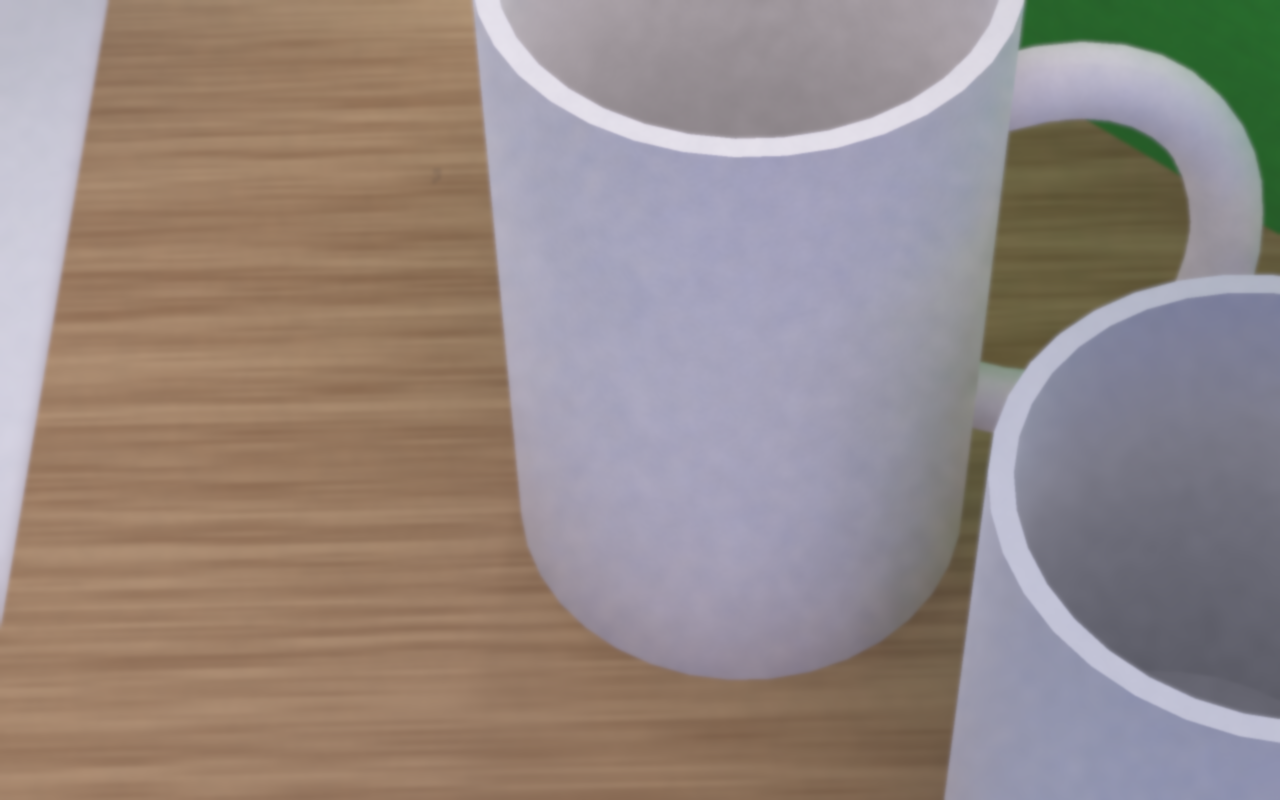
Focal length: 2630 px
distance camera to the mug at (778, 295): 329 millimeters
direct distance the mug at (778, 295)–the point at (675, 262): 14 millimeters
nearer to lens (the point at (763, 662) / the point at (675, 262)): the point at (675, 262)
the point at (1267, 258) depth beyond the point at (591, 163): 129 millimeters
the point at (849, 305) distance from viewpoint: 334 millimeters
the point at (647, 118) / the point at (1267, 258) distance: 120 millimeters
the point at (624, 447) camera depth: 361 millimeters
